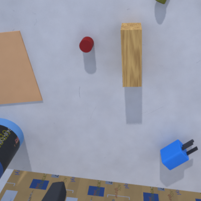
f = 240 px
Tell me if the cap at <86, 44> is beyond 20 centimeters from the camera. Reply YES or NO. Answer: YES
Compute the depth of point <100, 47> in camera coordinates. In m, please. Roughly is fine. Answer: 0.30 meters
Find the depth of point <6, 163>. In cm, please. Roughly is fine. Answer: 33 centimeters
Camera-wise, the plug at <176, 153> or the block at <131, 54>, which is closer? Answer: The block
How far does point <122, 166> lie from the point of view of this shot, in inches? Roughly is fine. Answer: 15 inches
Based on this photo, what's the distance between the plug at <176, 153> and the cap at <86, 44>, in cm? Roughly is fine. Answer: 20 centimeters
